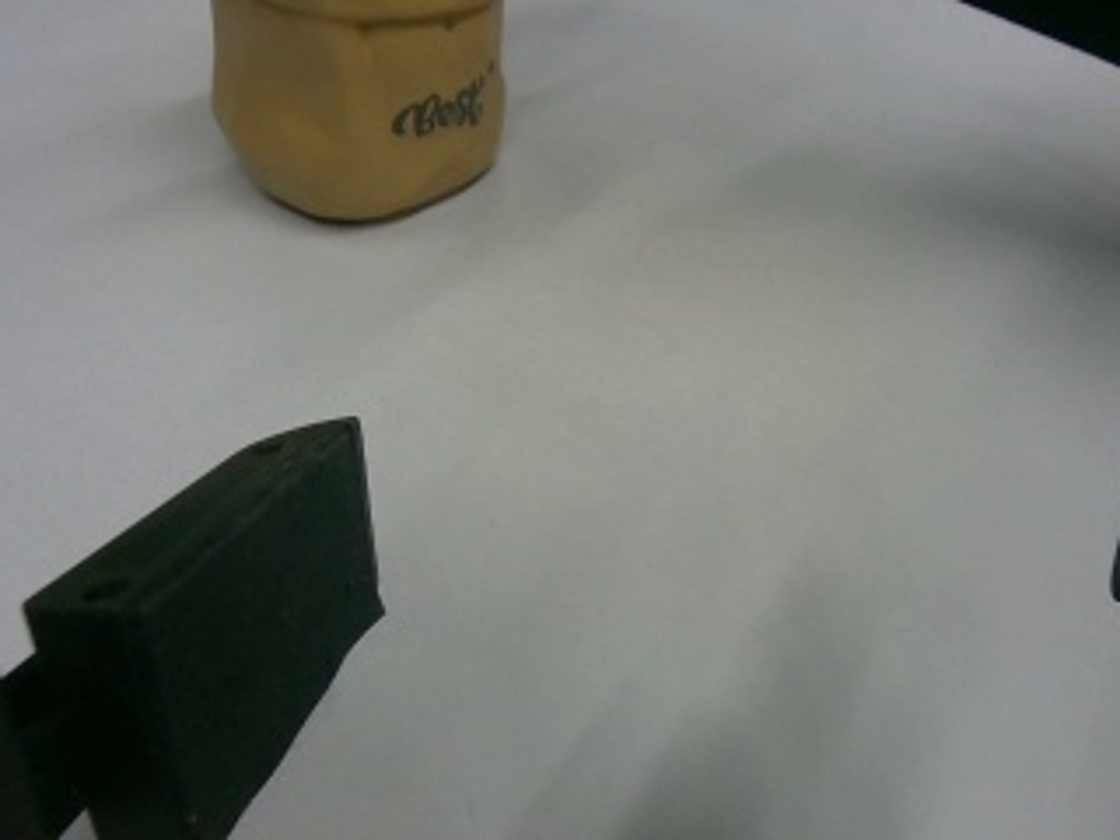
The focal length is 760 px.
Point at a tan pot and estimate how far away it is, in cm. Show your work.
Location: (358, 96)
Edges: (215, 110), (502, 110)
Apparent span = 502 − 215 = 287 px
Physical span ≈ 8.0 cm
Distance = focal length × physical span ÷ apparent span = 760 × 8.0 ÷ 287 = 21.2 cm
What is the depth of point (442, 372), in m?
0.197
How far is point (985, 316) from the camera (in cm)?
25.9
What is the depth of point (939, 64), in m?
0.400
